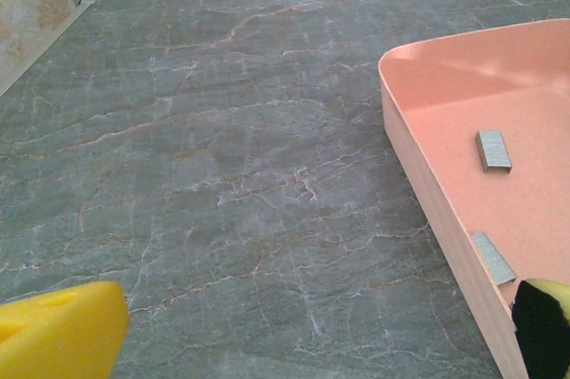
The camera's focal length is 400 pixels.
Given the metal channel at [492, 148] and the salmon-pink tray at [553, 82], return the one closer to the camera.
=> the metal channel
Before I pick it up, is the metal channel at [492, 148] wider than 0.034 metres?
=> no
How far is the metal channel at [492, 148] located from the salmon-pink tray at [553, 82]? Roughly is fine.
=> ~7 centimetres
